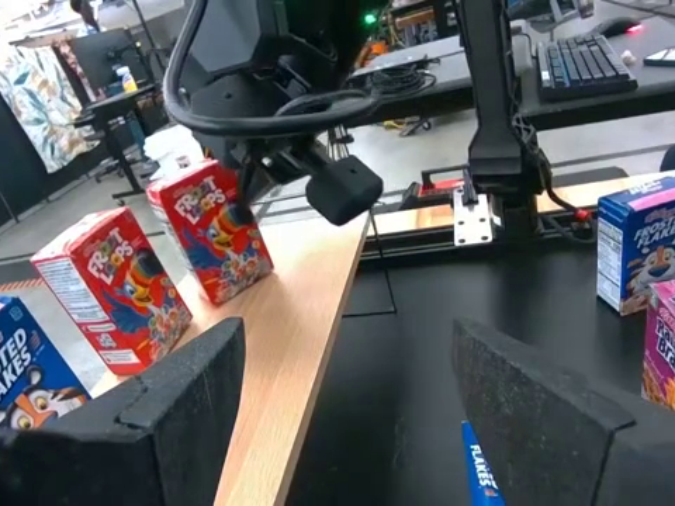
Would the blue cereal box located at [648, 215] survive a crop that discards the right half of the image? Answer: no
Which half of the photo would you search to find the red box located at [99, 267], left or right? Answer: left
